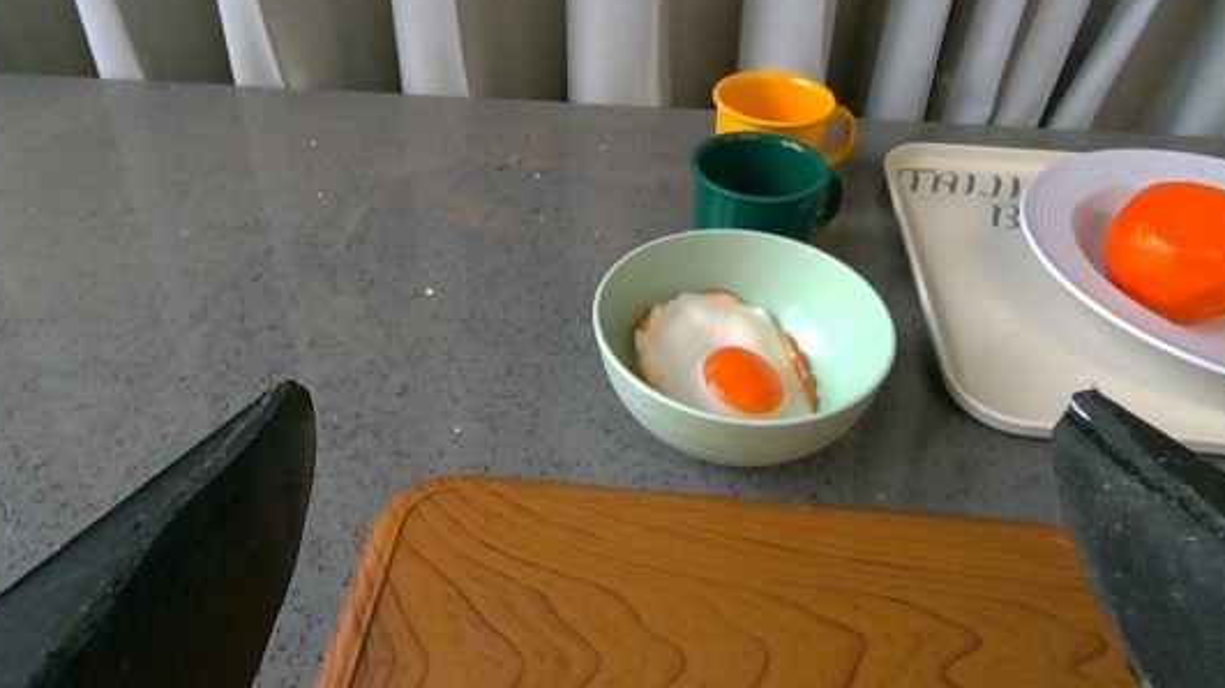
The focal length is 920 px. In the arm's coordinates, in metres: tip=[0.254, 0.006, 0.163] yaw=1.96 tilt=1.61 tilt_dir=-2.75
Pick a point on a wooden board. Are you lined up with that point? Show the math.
Wooden board: pixel (527, 617)
Where the gripper would land if it went straight down: below the picture
Gap right in the picture ~ -0.026 m
Gap up in the picture ~ 0.138 m
Picture right, in the arm's axes = (cos(yaw), sin(yaw)) = (cos(1.96), sin(1.96)) = (-0.379, 0.925)
Picture up, in the arm's axes = (-sin(yaw), cos(yaw)) = (-0.925, -0.379)
Move = gap right * picture right + gap up * picture up = -0.026 * (-0.379, 0.925) + 0.138 * (-0.925, -0.379) = (-0.118, -0.076) m
Target = tip + move = (0.254, 0.006) + (-0.118, -0.076) = (0.136, -0.070) m
Length of the move = sqrt((-0.118)**2 + (-0.076)**2) = 0.140 m
Lined up (within 0.02 m)? 0.140 >= 0.02, so no
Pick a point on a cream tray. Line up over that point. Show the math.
Cream tray: pixel (1018, 345)
Where the gripper would land if it went straight down: below the picture
Gap right in the picture ~ 0.214 m
Gap up in the picture ~ 0.303 m
Picture right, in the arm's axes = (cos(yaw), sin(yaw)) = (cos(1.96), sin(1.96)) = (-0.379, 0.925)
Picture up, in the arm's axes = (-sin(yaw), cos(yaw)) = (-0.925, -0.379)
Move = gap right * picture right + gap up * picture up = 0.214 * (-0.379, 0.925) + 0.303 * (-0.925, -0.379) = (-0.361, 0.083) m
Target = tip + move = (0.254, 0.006) + (-0.361, 0.083) = (-0.107, 0.089) m
Length of the move = sqrt((-0.361)**2 + 0.083**2) = 0.370 m
Lined up before the move (within 0.02 m)? 0.370 >= 0.02, so no
